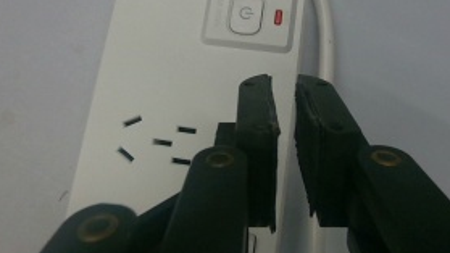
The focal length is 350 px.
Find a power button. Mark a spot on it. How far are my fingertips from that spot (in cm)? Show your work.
Where the fingertips would meet: pixel (280, 103), depth ≈ 11.2 cm
Power button: pixel (247, 0), depth ≈ 15.0 cm
Ahead = object depth - fingertip depth = 15.0 - 11.2 = 3.8 cm
Right of the fingertips ≈ -1.1 cm
Down from the fingertips ≈ -4.2 cm
Total distance = √(ahead² + right² + down²) = √(3.8² + (-1.1)² + (-4.2)²) = 5.8 cm
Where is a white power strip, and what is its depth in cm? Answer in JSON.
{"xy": [204, 31], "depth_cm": 15.0}
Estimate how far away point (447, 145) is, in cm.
15.9
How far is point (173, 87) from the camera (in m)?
0.15
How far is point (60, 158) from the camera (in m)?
0.17
